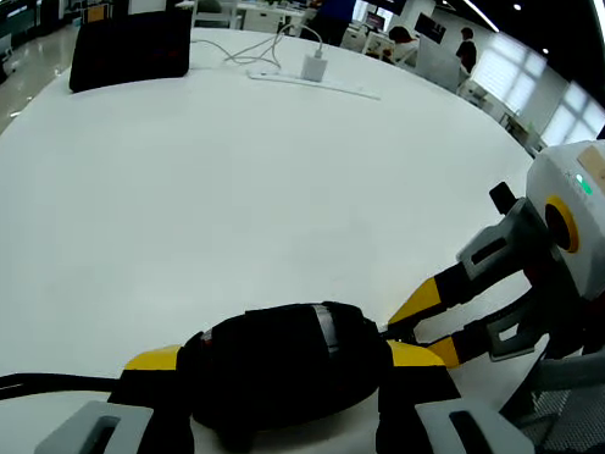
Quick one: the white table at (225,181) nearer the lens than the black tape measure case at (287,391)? no
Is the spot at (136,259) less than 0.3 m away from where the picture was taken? yes
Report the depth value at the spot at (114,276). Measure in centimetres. 14.2 cm
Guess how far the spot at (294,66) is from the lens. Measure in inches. 21.0 in
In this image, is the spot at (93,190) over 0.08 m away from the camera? yes
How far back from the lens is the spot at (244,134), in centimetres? 28.5 cm
